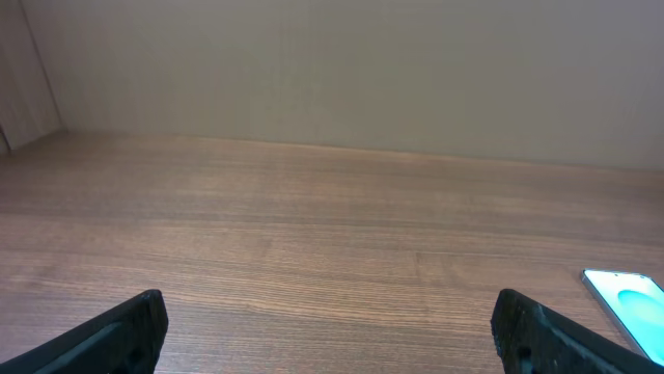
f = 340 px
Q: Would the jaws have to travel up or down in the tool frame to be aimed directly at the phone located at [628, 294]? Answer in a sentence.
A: Move the gripper down.
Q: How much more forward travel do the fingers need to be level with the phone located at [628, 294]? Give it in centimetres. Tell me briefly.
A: Something like 18.2cm.
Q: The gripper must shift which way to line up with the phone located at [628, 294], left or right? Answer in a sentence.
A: I'm going with right.
